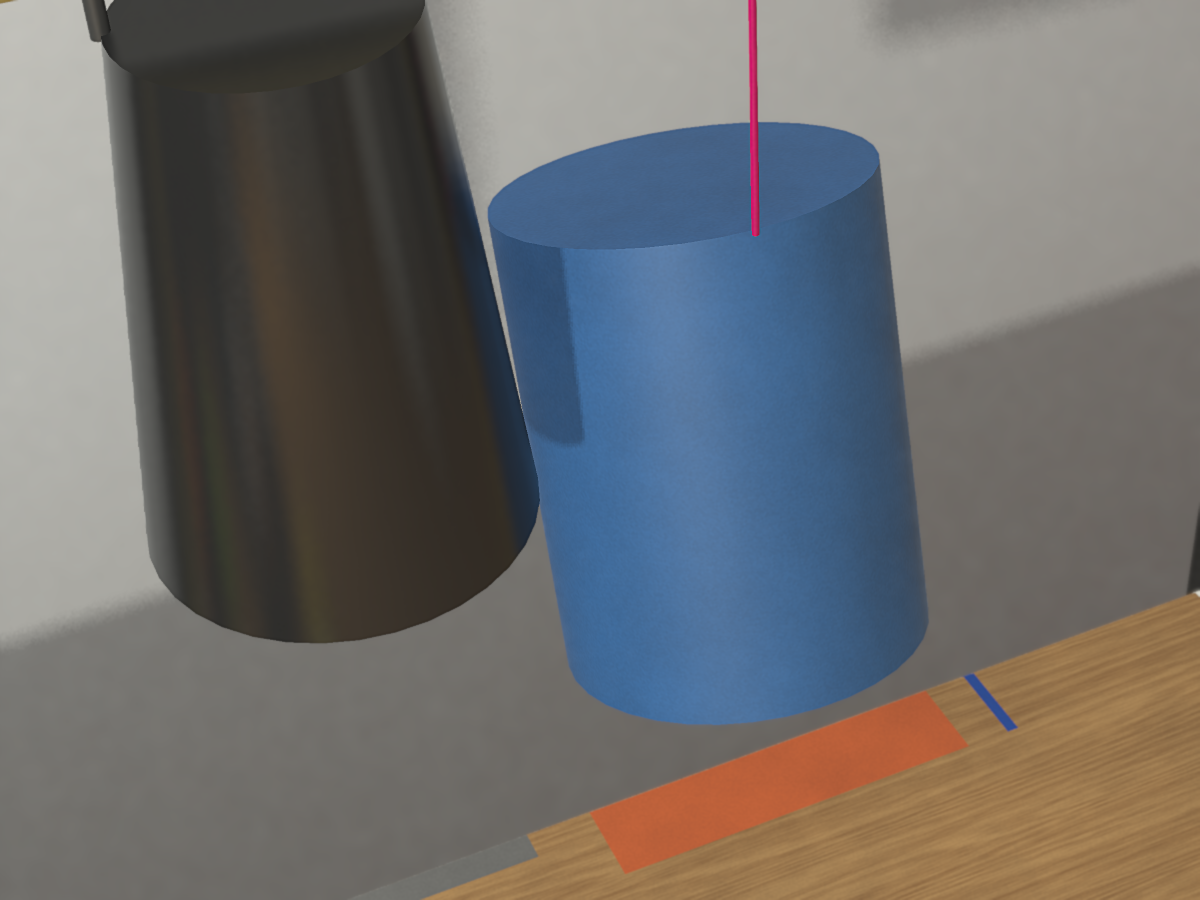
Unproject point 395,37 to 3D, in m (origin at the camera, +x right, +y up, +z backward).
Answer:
(-0.031, 0.063, -0.347)

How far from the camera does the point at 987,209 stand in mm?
1089

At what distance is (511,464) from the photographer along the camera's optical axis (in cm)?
40.1

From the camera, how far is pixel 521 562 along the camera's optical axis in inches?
43.25

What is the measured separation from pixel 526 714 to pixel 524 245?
74.7cm

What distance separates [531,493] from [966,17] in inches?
26.05

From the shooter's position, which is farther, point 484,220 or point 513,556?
point 484,220

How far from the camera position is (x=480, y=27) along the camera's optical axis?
918 millimetres

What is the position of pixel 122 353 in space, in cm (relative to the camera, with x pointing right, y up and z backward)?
(-19.8, 4.0, -93.8)

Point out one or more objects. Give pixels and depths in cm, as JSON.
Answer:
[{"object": "mug", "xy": [716, 418], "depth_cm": 43.4}]

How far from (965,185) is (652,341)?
0.675 meters

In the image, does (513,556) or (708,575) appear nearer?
(513,556)

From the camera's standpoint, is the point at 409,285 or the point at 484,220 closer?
the point at 409,285

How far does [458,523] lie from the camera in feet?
1.281

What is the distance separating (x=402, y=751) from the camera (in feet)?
3.741

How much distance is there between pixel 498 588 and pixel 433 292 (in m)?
0.741

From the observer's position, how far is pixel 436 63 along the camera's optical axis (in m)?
0.360

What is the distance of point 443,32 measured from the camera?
91.3 centimetres
